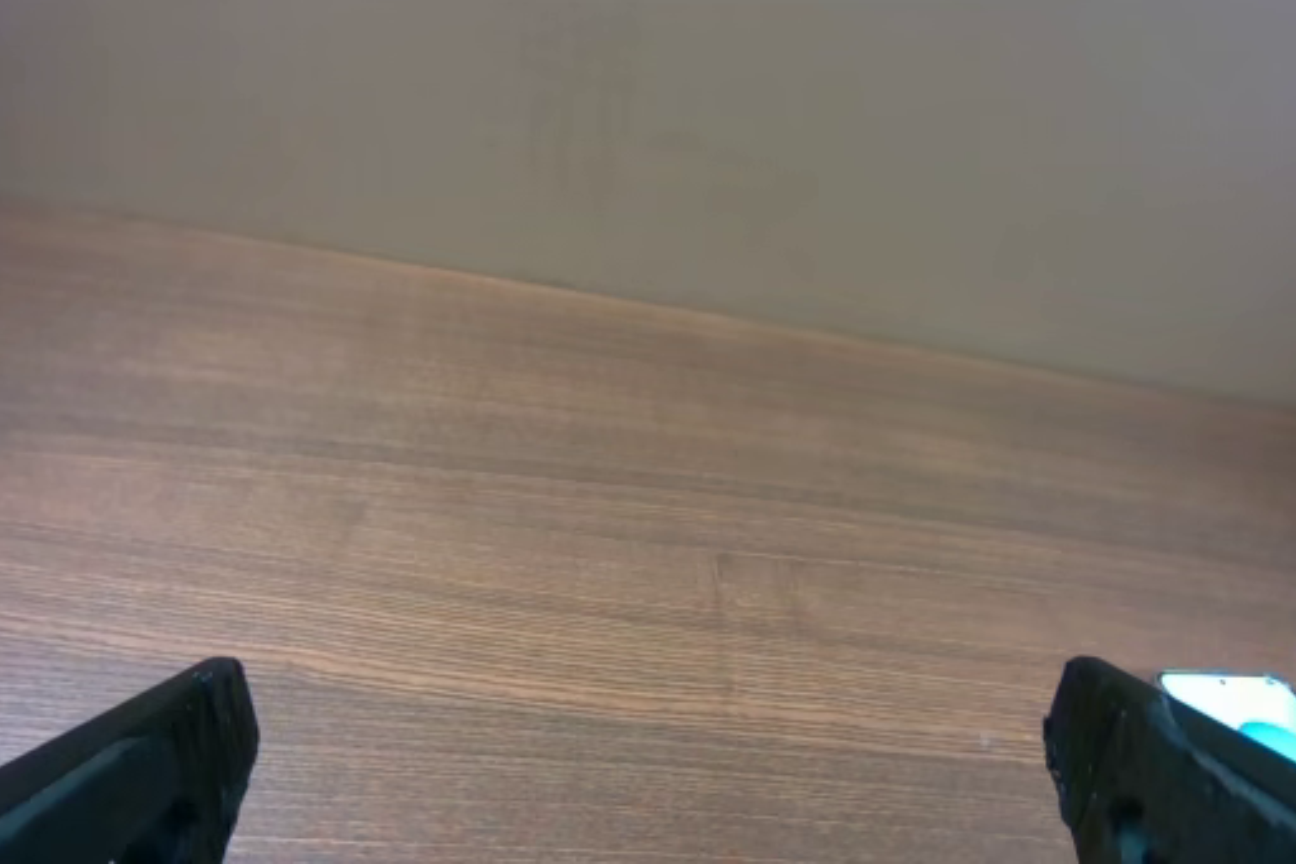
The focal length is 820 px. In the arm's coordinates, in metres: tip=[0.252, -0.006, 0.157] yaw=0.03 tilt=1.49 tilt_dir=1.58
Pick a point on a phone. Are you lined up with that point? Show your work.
Phone: pixel (1249, 701)
Where the gripper would land if it went straight down: below the picture
Gap right in the picture ≈ 0.301 m
Gap up in the picture ≈ 0.180 m
Picture right, in the arm's axes = (cos(yaw), sin(yaw)) = (cos(0.03), sin(0.03)) = (1.000, 0.030)
Picture up, in the arm's axes = (-sin(yaw), cos(yaw)) = (-0.030, 1.000)
Move = gap right * picture right + gap up * picture up = 0.301 * (1.000, 0.030) + 0.180 * (-0.030, 1.000) = (0.296, 0.189) m
Goal = tip + move = (0.252, -0.006) + (0.296, 0.189) = (0.548, 0.183) m
Distance to move = sqrt(0.296^2 + 0.189^2) = 0.351 m
Lined up (within 0.02 m)? 0.351 >= 0.02, so no
